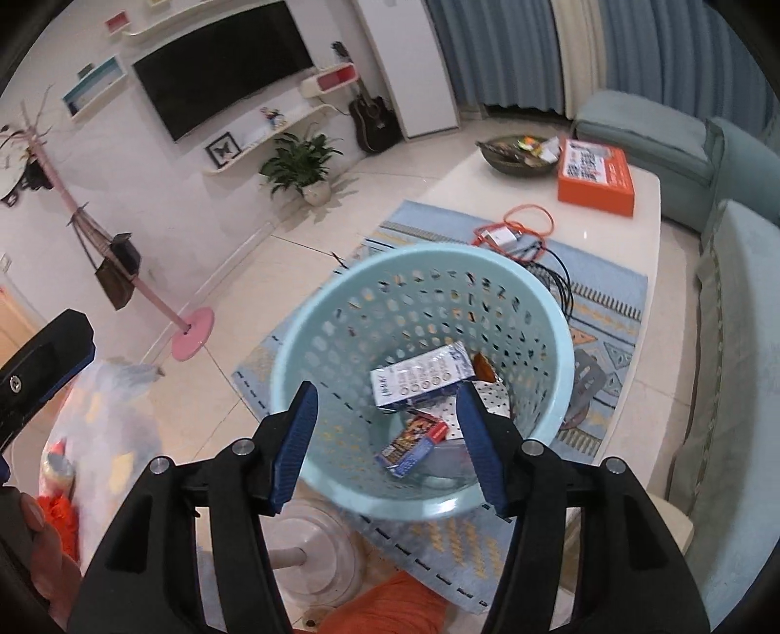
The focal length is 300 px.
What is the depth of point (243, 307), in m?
1.479
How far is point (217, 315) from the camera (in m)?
1.518
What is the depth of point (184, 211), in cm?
138.9
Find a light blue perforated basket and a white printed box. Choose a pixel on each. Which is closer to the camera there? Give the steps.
Light blue perforated basket: at (293, 351), depth: about 29.3 cm
White printed box: at (419, 381), depth: about 37.5 cm
Comparison: 29.3 < 37.5
Closer to the camera: light blue perforated basket
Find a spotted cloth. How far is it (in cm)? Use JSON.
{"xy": [490, 395], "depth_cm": 36.9}
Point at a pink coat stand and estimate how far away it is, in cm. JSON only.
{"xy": [193, 334], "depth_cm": 146.0}
